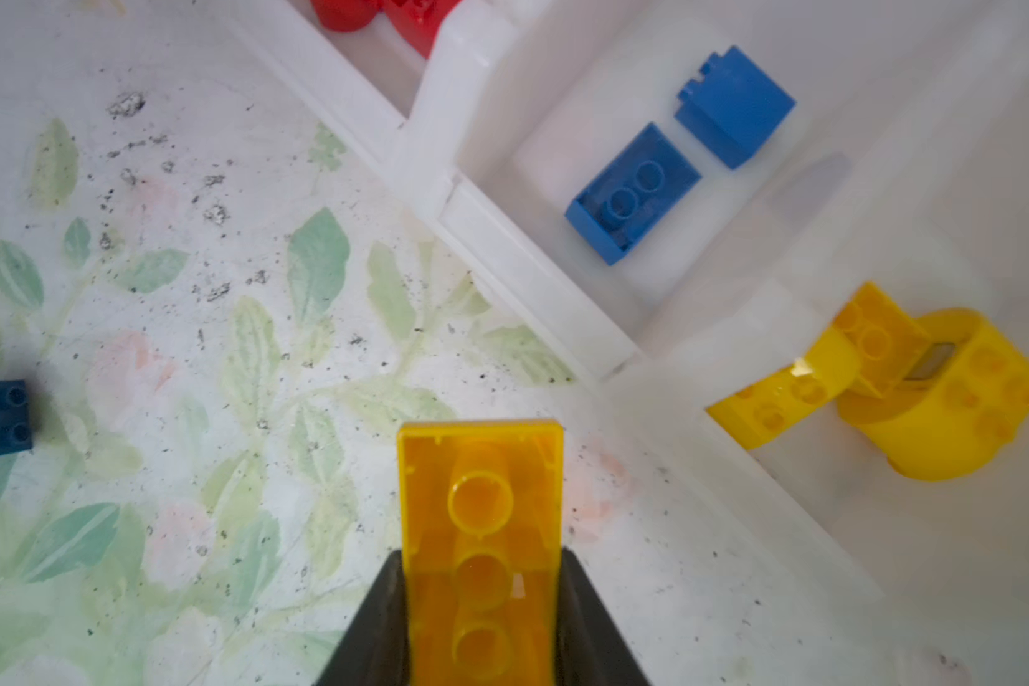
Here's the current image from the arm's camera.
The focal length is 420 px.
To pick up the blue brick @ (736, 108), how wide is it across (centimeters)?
about 3.8cm
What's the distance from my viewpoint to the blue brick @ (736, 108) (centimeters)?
about 18.7cm
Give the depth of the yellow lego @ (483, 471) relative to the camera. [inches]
about 3.1in
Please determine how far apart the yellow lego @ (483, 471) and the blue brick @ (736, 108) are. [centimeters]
about 19.7cm
